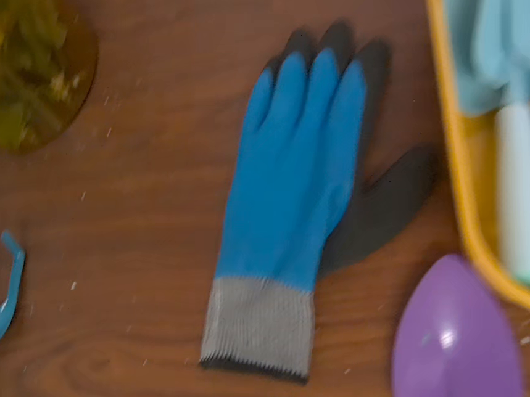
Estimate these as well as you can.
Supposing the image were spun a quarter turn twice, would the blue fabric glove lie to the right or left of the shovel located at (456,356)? right
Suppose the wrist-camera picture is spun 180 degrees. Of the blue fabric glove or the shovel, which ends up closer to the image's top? the shovel
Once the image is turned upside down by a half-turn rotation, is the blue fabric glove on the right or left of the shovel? right
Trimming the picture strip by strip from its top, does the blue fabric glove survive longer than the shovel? no
